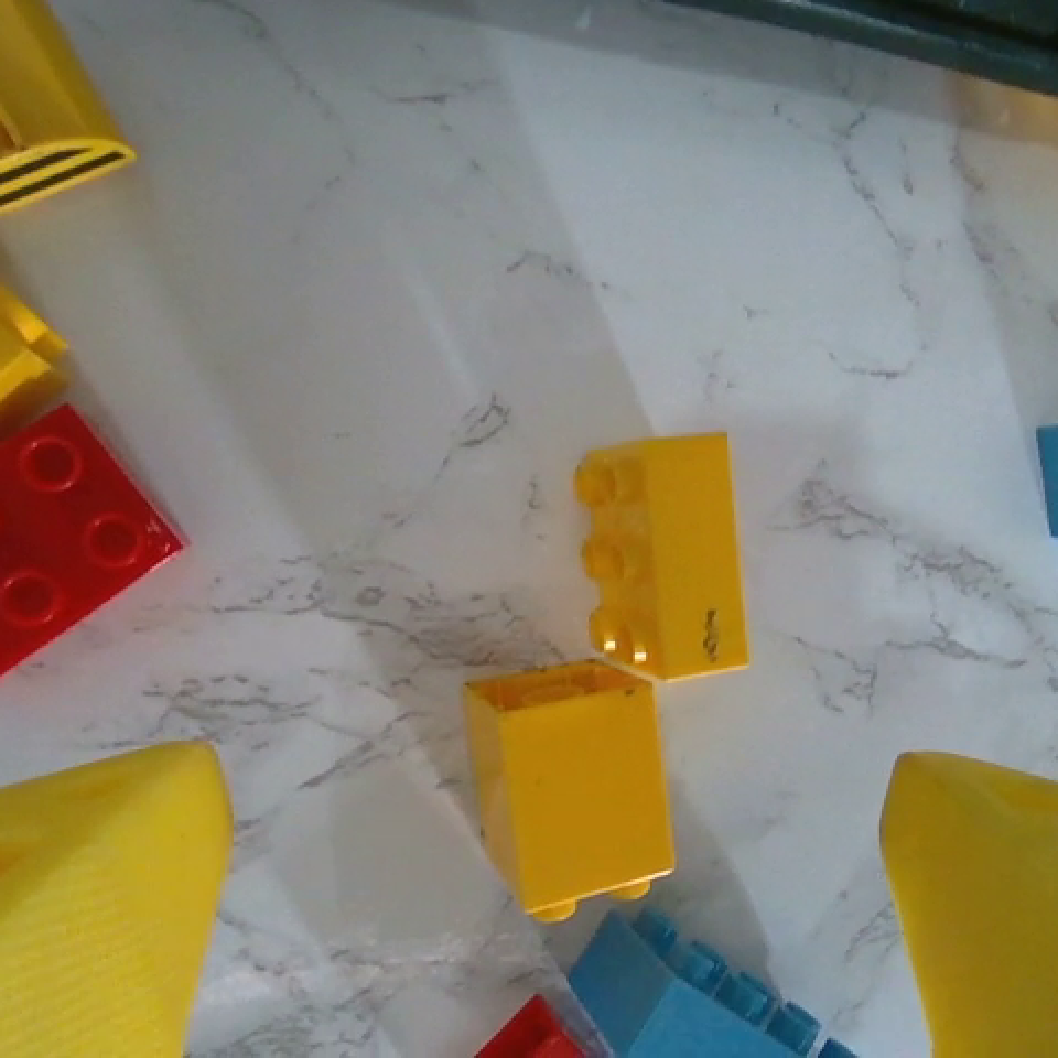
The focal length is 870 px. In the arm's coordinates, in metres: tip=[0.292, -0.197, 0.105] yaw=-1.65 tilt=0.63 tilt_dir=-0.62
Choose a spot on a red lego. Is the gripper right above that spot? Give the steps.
Red lego: pixel (5, 549)
Where the gripper would land: (404, 668)
Gap right in the picture ≈ -0.071 m
Gap up in the picture ≈ 0.025 m
Picture right, in the arm's axes = (cos(yaw), sin(yaw)) = (cos(-1.65), sin(-1.65)) = (-0.079, -0.997)
Picture up, in the arm's axes = (-sin(yaw), cos(yaw)) = (0.997, -0.079)
Move = gap right × picture right + gap up × picture up = -0.071 × (-0.079, -0.997) + 0.025 × (0.997, -0.079) = (0.031, 0.069) m
New position = tip + move = (0.292, -0.197) + (0.031, 0.069) = (0.323, -0.128) m
Length of the move = √(0.031² + 0.069²) = 0.076 m
Lined up (within 0.02 m)? 0.076 ≥ 0.02, so no
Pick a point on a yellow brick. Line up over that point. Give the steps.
Yellow brick: pixel (563, 739)
Where the gripper would land: (404, 668)
Gap right in the picture ≈ 0.024 m
Gap up in the picture ≈ -0.009 m
Picture right, in the arm's axes = (cos(yaw), sin(yaw)) = (cos(-1.65), sin(-1.65)) = (-0.079, -0.997)
Picture up, in the arm's axes = (-sin(yaw), cos(yaw)) = (0.997, -0.079)
Move = gap right × picture right + gap up × picture up = 0.024 × (-0.079, -0.997) + (-0.009) × (0.997, -0.079) = (-0.011, -0.023) m
New position = tip + move = (0.292, -0.197) + (-0.011, -0.023) = (0.281, -0.220) m
Length of the move = √((-0.011)² + (-0.023)²) = 0.025 m
Lined up before moving (within 0.02 m)? 0.025 ≥ 0.02, so no
